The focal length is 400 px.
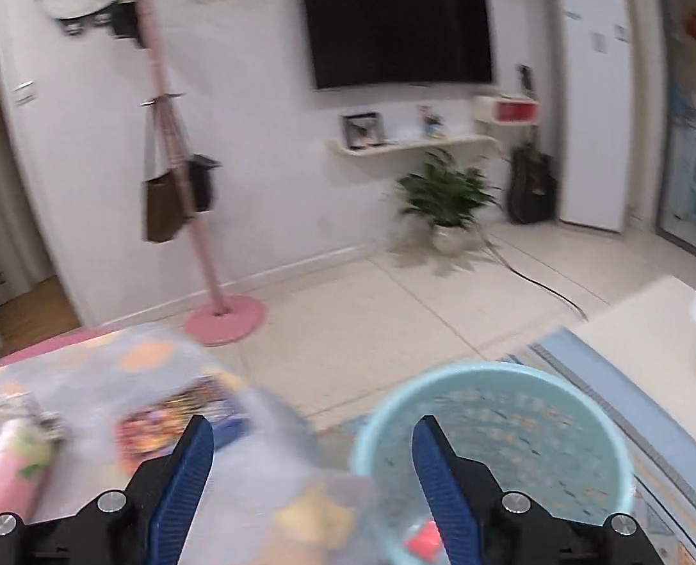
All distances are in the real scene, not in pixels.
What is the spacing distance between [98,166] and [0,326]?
5.561 feet

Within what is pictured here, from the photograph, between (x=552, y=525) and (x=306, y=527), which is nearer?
(x=552, y=525)

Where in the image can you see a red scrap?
[426, 538]

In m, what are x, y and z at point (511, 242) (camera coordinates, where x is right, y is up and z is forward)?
(0.932, 0.243, 2.112)

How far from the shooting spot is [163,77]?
1182 mm

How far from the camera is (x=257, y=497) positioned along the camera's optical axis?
0.676 ft

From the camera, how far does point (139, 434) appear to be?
0.763 feet

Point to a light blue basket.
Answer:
(496, 458)

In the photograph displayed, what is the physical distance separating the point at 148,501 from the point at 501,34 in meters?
2.50

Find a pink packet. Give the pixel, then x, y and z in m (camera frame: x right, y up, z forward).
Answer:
(9,477), at (-0.239, -0.131, 0.176)

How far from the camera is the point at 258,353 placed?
1482 millimetres

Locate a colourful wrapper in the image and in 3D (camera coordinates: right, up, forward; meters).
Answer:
(163, 420), at (-0.129, -0.095, 0.243)

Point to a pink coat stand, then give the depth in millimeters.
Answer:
(224, 317), 1660 millimeters

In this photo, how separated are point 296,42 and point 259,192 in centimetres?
72.3

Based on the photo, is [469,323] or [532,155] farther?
[532,155]

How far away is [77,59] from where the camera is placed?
1145mm

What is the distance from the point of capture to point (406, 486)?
41.0cm

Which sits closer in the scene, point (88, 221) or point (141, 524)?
point (141, 524)

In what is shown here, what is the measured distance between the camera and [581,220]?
7.280 ft

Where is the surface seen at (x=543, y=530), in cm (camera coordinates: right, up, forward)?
(4.0, -4.7, 5.9)

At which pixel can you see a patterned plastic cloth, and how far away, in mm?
[253, 554], 174 mm

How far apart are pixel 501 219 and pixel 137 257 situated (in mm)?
2083

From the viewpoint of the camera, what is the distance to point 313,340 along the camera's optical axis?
5.003ft
